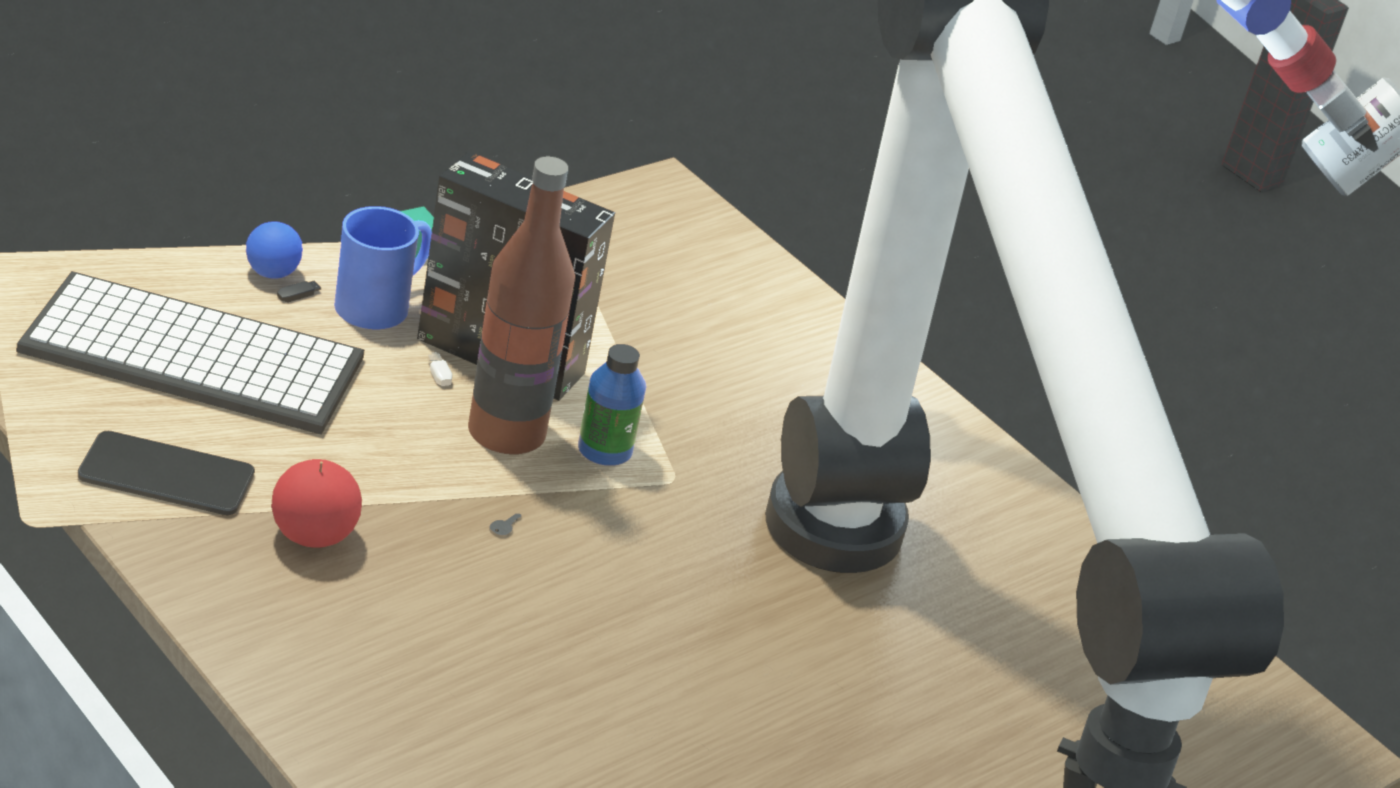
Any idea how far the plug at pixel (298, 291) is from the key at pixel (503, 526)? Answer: approx. 0.38 meters
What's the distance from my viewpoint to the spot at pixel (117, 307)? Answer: approx. 2.43 meters
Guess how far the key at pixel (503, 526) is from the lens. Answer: approx. 2.29 meters
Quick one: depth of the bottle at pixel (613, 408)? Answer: approx. 2.35 meters
